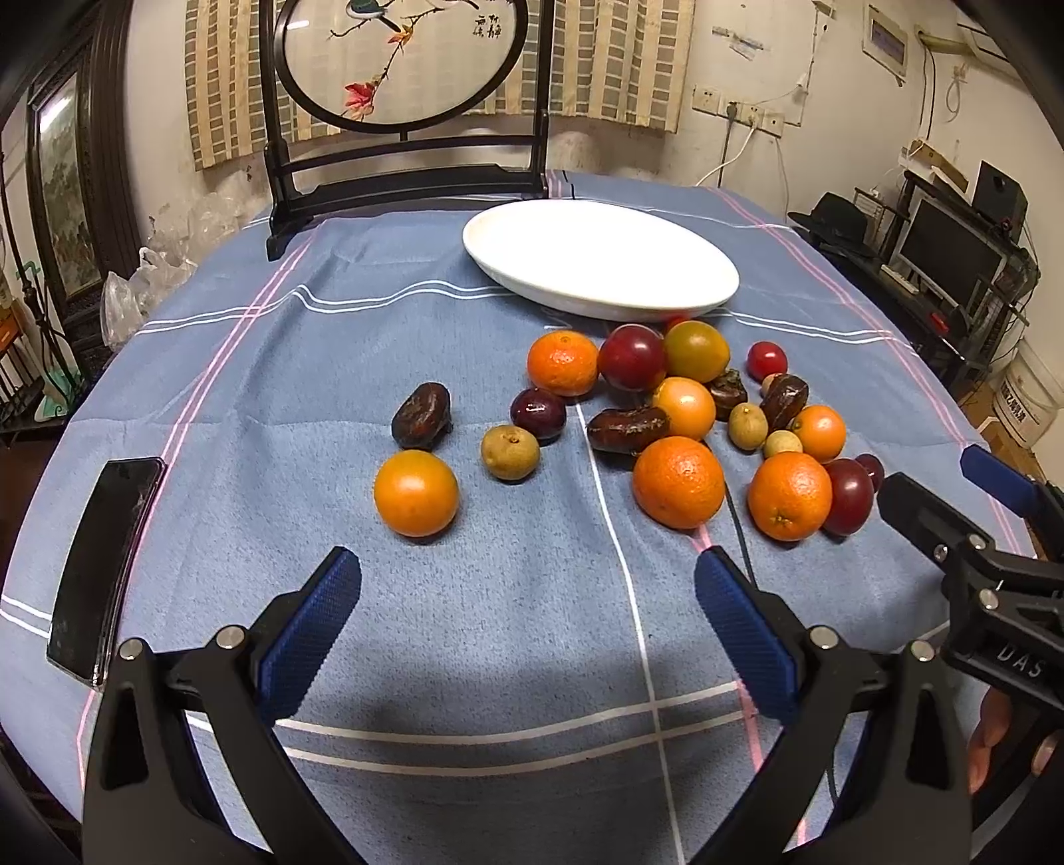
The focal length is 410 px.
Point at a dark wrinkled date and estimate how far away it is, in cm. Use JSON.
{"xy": [419, 422], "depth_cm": 19.7}
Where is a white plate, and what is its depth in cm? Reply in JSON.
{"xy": [592, 259], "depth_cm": 36.9}
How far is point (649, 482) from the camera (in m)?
0.169
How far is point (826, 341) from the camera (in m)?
0.319
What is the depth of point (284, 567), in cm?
15.9
